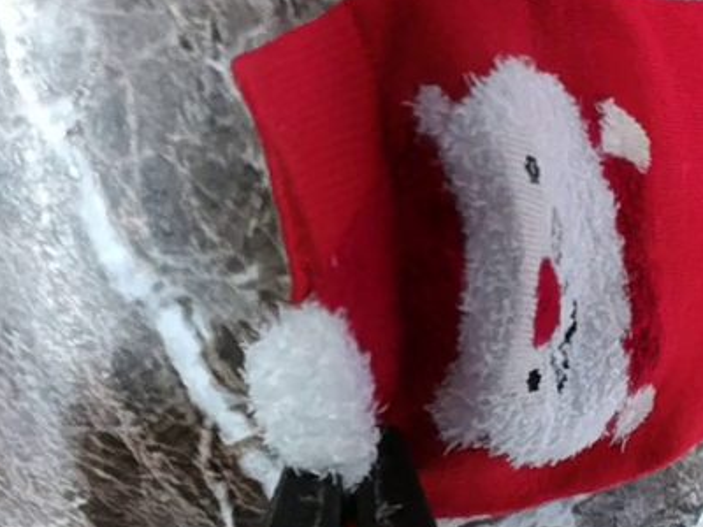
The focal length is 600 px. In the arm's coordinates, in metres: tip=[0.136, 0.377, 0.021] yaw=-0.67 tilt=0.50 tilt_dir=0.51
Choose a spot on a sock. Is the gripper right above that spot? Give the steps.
Sock: at (596, 218)
Going straight down, the gripper lands at: (333, 426)
Error right in the picture ≈ 0.039 m
Error up in the picture ≈ 0.032 m
Picture right, in the arm's axes = (cos(yaw), sin(yaw)) = (cos(-0.67), sin(-0.67)) = (0.784, -0.621)
Picture up, in the arm's axes = (-sin(yaw), cos(yaw)) = (0.621, 0.784)
Move = error right × picture right + error up × picture up = 0.039 × (0.784, -0.621) + 0.032 × (0.621, 0.784) = (0.050, 0.001) m
Target = tip + move = (0.136, 0.377) + (0.050, 0.001) = (0.186, 0.378) m
Distance to move = √(0.050² + 0.001²) = 0.050 m
Lined up (within 0.02 m)? 0.050 ≥ 0.02, so no
